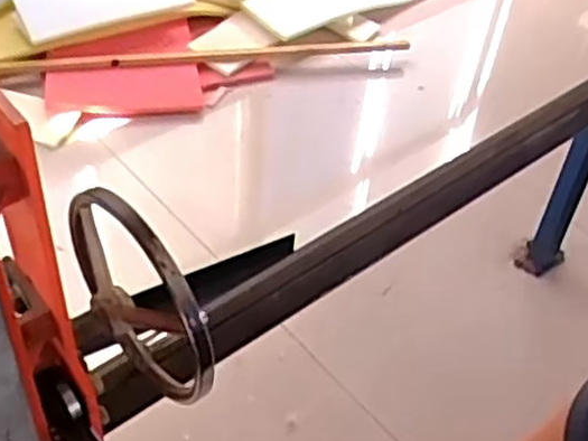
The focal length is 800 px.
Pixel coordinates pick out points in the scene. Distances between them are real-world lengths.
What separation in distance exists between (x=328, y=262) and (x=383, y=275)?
675 mm

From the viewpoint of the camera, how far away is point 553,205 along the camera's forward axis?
5.919ft

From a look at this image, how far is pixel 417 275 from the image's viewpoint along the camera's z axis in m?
1.836

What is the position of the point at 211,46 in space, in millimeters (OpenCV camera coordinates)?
(-247, -519, 2390)

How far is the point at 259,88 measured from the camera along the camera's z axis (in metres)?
2.300

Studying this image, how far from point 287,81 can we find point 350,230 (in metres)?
1.185

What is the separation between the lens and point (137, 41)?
2.319 metres

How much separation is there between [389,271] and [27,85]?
1119mm

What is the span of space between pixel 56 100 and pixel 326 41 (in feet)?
2.574

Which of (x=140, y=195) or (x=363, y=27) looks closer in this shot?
(x=140, y=195)

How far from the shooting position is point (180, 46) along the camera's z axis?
7.753 ft

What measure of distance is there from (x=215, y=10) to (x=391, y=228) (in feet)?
4.774

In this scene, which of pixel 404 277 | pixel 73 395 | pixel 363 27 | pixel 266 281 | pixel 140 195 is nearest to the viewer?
pixel 73 395

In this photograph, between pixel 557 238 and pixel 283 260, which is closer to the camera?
pixel 283 260

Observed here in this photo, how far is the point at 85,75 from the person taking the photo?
2163 mm

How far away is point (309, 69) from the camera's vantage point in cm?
231.7

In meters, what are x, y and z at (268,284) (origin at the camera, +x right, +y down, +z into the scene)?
(-0.036, 0.089, 1.109)

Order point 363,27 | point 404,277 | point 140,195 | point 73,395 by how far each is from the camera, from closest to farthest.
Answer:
point 73,395 < point 404,277 < point 140,195 < point 363,27

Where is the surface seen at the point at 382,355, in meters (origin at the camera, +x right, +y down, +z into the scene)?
(0.198, 0.303, 1.805)

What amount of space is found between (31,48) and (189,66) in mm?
434

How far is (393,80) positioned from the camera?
7.989ft

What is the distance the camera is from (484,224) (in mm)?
1824
